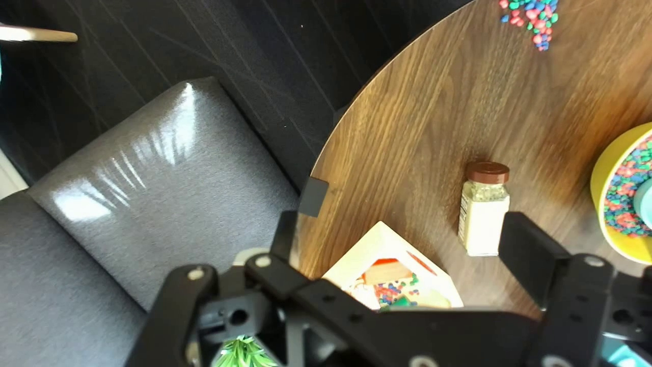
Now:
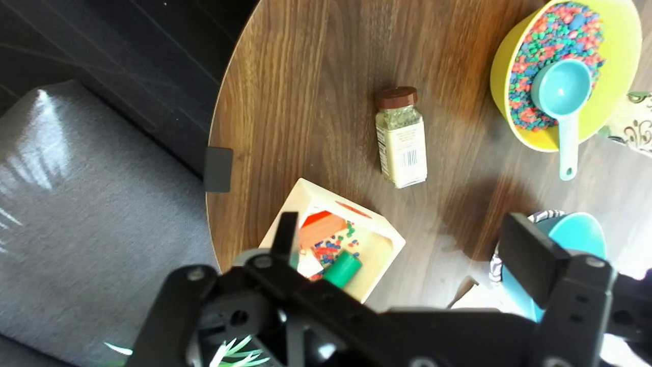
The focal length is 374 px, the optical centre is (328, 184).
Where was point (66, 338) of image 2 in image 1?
[150, 290]
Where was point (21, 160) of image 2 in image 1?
[159, 136]
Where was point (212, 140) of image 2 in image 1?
[314, 172]
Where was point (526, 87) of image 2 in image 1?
[629, 192]
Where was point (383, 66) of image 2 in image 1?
[482, 141]
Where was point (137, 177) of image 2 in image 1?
[240, 171]
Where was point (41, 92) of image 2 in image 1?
[188, 84]
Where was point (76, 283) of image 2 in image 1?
[170, 247]
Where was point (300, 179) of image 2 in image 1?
[380, 222]
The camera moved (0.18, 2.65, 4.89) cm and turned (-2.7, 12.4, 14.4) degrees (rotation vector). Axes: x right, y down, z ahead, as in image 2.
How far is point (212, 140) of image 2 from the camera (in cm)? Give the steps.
In image 1: (314, 172)
Lens distortion: small
With the camera's turn undone = (314, 172) rotated by (2.7, -12.4, -14.4) degrees = (227, 168)
Shift in y = 168 - 140 = 28 px
Pixels from centre = 168 - 184 = -16 px
Depth = (focal length · move down - pixels from centre · move ahead) / shift = (374 · 2.65 - (-16) · 4.89) / 28 = (991.1 - (-78.24)) / 28 = 1069.34 / 28 = 38.2 cm
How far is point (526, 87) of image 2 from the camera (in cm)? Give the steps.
In image 1: (629, 192)
Lens distortion: small
With the camera's turn undone = (629, 192) rotated by (2.7, -12.4, -14.4) degrees = (507, 118)
Shift in y = 118 - 87 = 31 px
Pixels from centre = 118 - 184 = -66 px
Depth = (focal length · move down - pixels from centre · move ahead) / shift = (374 · 2.65 - (-66) · 4.89) / 31 = (991.1 - (-322.74)) / 31 = 1313.84 / 31 = 42.4 cm
